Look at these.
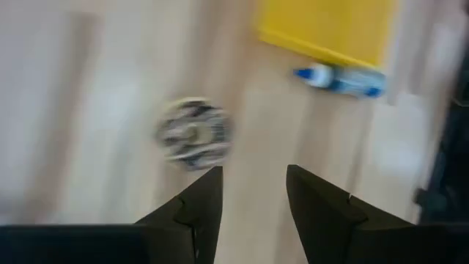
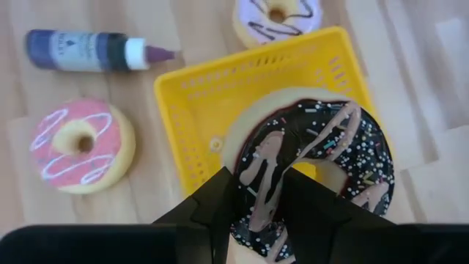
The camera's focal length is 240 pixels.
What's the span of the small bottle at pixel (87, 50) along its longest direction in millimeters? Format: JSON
{"answer_mm": 120}
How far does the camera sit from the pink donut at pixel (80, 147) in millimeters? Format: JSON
{"answer_mm": 204}
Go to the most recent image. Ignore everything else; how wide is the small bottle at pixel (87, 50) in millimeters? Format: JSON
{"answer_mm": 33}
